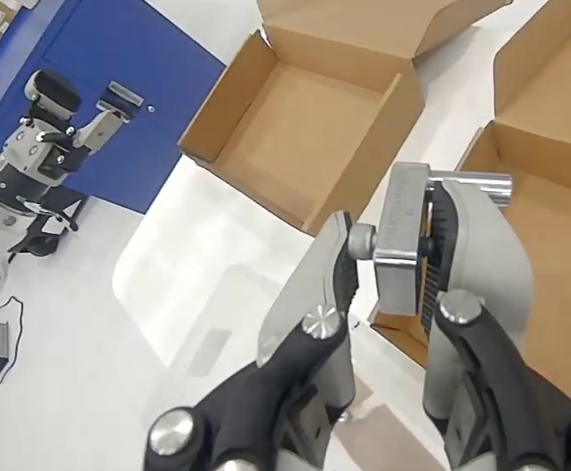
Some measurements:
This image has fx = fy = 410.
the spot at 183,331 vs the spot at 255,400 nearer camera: spot at 255,400
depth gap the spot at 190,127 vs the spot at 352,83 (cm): 9
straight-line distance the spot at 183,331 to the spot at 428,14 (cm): 56
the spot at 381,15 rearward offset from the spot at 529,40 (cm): 23
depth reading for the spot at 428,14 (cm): 52
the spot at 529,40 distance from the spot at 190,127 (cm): 49
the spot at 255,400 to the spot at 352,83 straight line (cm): 55
